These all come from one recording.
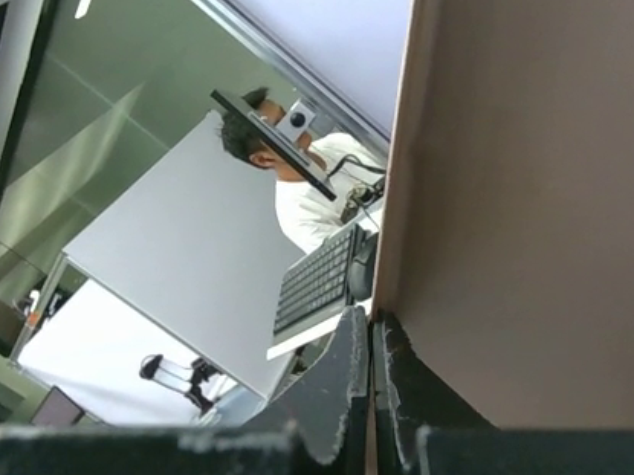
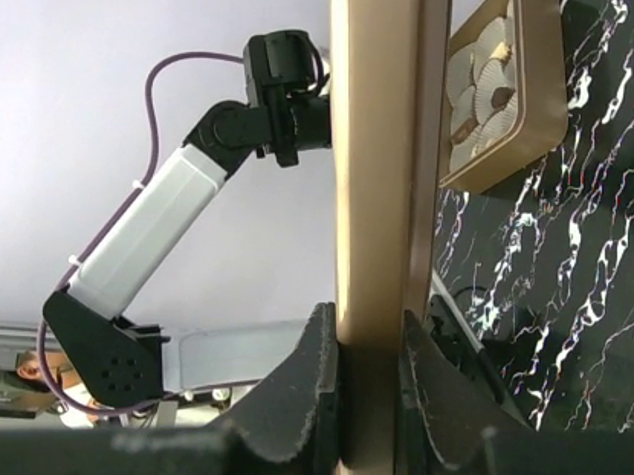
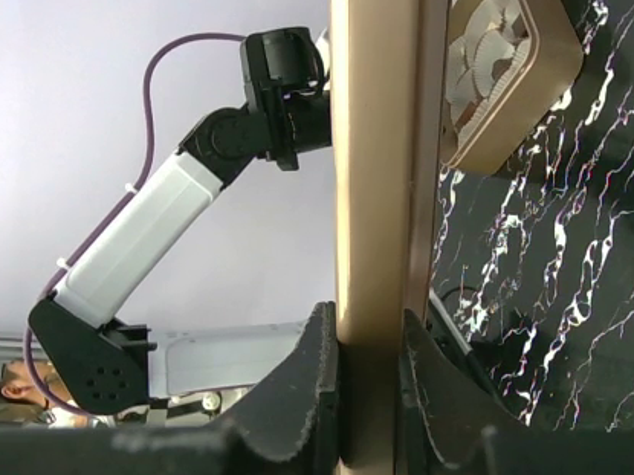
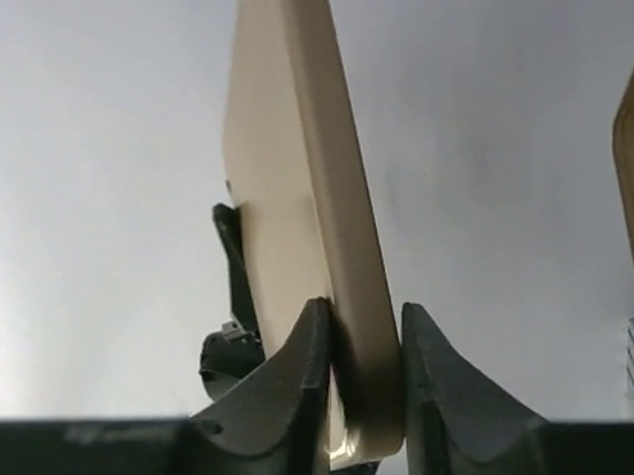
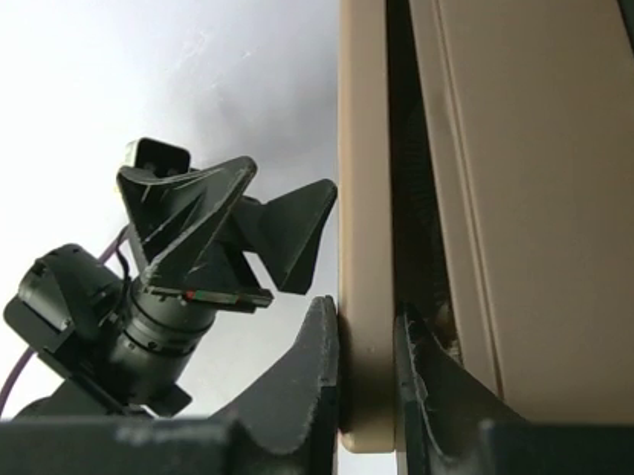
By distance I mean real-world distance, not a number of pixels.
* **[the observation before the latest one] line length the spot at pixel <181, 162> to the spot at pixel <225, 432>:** 56.8 centimetres
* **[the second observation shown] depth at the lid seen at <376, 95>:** 8.7 centimetres
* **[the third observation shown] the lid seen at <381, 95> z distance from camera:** 9.0 centimetres
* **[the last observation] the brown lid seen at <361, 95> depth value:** 14.9 centimetres
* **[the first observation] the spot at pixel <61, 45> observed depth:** 328.7 centimetres
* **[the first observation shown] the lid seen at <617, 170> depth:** 12.8 centimetres
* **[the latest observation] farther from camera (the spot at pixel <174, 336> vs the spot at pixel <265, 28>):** The spot at pixel <265, 28>
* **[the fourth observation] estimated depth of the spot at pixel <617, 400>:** 68.7 centimetres
